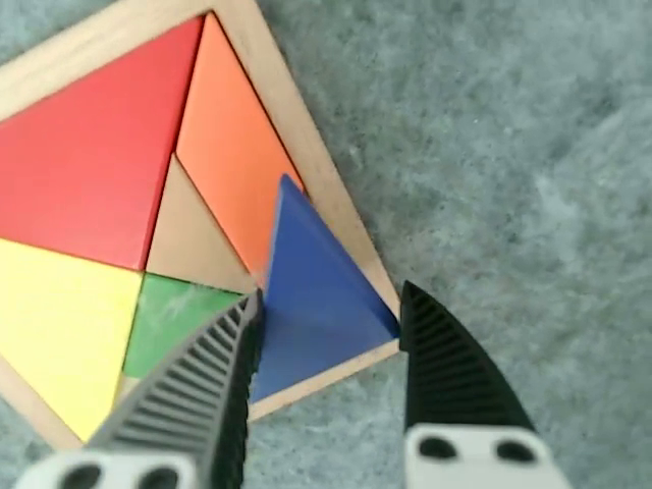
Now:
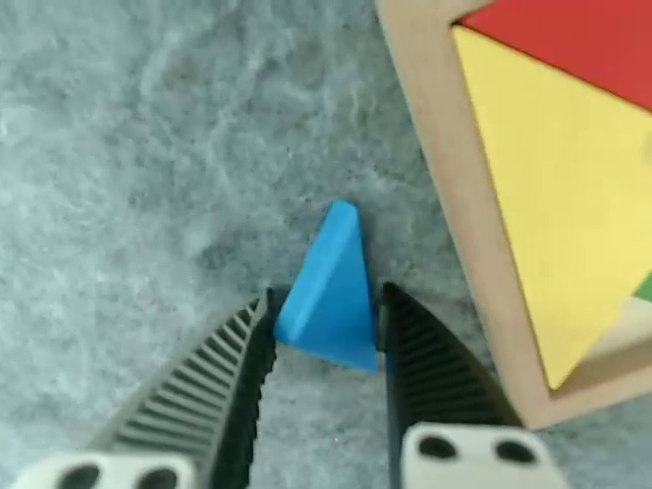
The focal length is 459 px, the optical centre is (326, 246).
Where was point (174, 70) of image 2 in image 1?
out of view
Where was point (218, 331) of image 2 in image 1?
on the gripper
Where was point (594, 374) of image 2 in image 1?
hidden
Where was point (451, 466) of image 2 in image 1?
on the gripper
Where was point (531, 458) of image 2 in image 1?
on the gripper
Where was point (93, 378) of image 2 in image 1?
out of view
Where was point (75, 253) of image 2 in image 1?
out of view
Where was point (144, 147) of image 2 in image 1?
out of view
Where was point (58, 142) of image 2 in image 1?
out of view
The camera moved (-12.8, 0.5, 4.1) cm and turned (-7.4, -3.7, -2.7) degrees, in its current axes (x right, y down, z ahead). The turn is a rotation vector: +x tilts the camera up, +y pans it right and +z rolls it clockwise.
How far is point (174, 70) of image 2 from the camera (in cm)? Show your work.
In image 1: out of view, so can't triangulate
Depth: about 9.3 cm
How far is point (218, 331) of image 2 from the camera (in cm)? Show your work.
In image 1: it moves with the camera, so can't triangulate
Depth: about 10.6 cm
